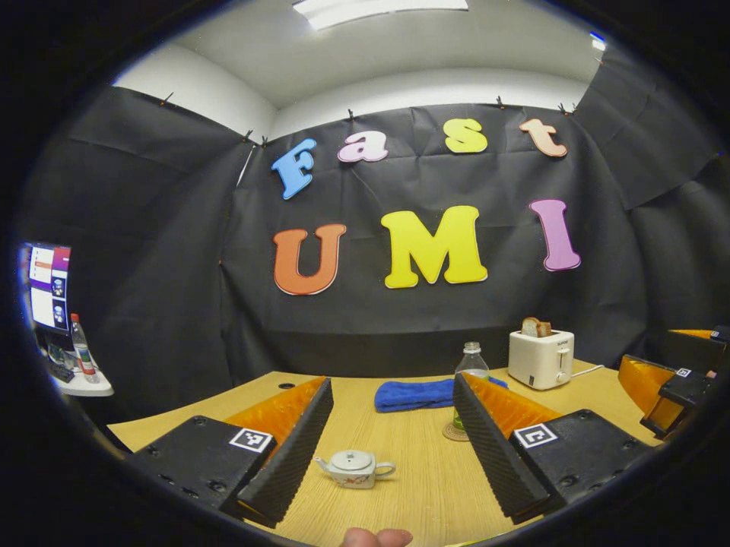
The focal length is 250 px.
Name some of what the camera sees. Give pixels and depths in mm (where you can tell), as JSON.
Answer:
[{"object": "coaster", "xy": [452, 433], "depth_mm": 327}, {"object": "counter", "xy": [427, 486]}, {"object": "toaster", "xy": [541, 358], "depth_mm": 410}, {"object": "bottle", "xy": [471, 365], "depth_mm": 324}, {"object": "towel", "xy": [414, 395], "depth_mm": 475}, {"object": "teapot", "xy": [355, 469]}]

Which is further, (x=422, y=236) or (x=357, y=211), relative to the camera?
(x=357, y=211)

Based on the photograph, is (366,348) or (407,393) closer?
(407,393)

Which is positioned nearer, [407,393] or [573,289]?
[407,393]

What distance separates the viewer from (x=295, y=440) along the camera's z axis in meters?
0.075

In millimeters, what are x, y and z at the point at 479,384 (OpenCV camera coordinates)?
(67, 76, 120)

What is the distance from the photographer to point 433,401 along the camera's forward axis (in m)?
0.455

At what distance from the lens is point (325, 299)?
0.807 meters

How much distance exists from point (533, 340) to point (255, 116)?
6.306 ft

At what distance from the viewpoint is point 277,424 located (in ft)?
0.282

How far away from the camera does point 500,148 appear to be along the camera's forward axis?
2.455 feet

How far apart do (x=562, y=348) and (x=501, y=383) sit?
0.180m

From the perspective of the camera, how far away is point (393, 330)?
0.719 m

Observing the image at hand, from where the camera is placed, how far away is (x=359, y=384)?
66.6cm

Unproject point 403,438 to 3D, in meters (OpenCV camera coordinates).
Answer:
(0.060, 0.339, 0.339)

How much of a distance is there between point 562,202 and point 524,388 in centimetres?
72.6

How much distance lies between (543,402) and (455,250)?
22.09 inches

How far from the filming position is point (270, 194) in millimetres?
984
